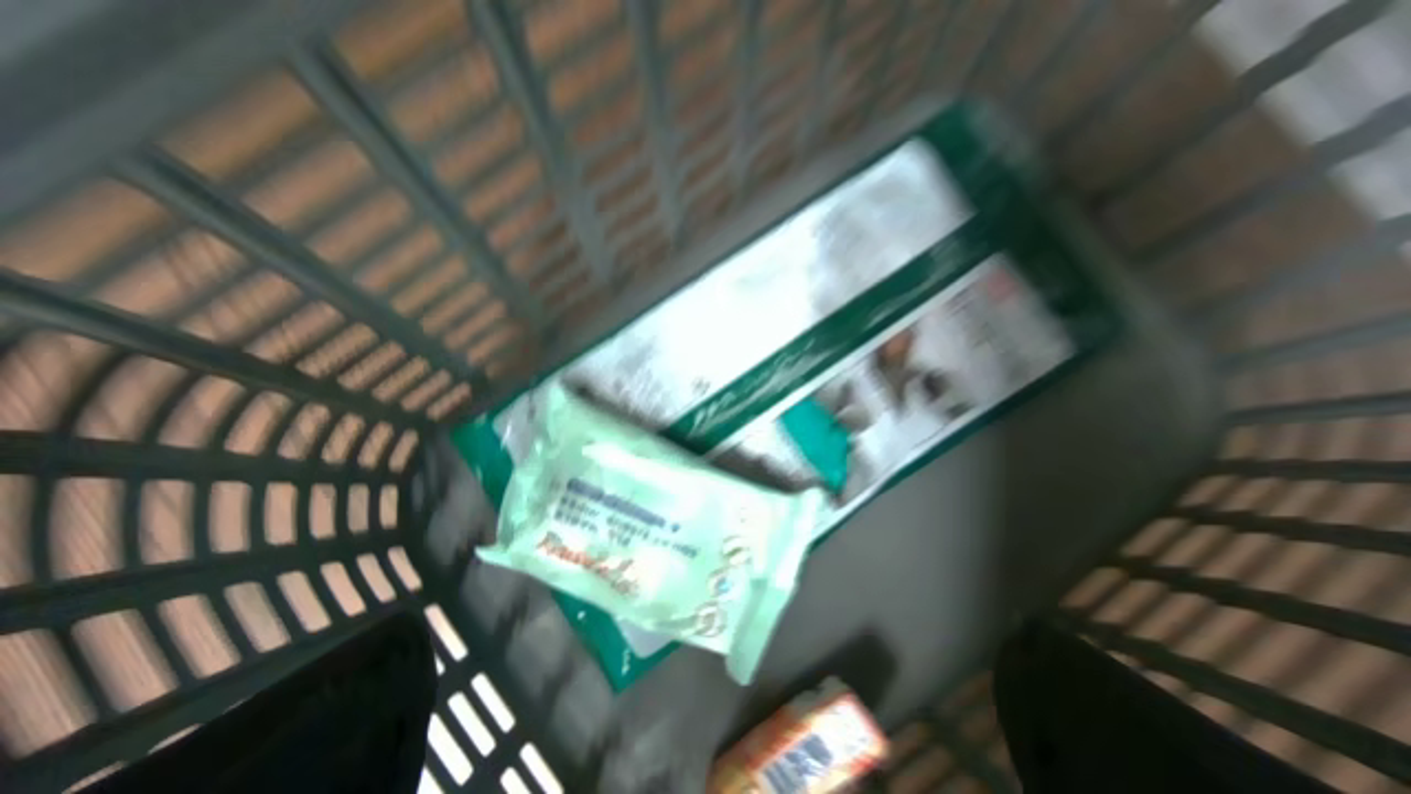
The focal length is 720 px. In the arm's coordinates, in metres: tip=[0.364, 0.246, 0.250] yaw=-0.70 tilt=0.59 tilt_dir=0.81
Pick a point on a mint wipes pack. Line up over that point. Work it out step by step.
Mint wipes pack: pixel (640, 530)
Spot straight below the gripper: (687, 543)
Offset right in the picture ≈ -0.019 m
Offset up in the picture ≈ 0.005 m
Picture right, in the arm's axes = (cos(yaw), sin(yaw)) = (cos(-0.70), sin(-0.70)) = (0.765, -0.644)
Picture up, in the arm's axes = (-sin(yaw), cos(yaw)) = (0.644, 0.765)
Move = offset right * picture right + offset up * picture up = -0.019 * (0.765, -0.644) + 0.005 * (0.644, 0.765) = (-0.011, 0.016) m
Target = tip + move = (0.364, 0.246) + (-0.011, 0.016) = (0.353, 0.262) m
Distance to move = sqrt((-0.011)^2 + 0.016^2) = 0.019 m
Lined up already (within 0.02 m)? 0.019 < 0.02, so yes
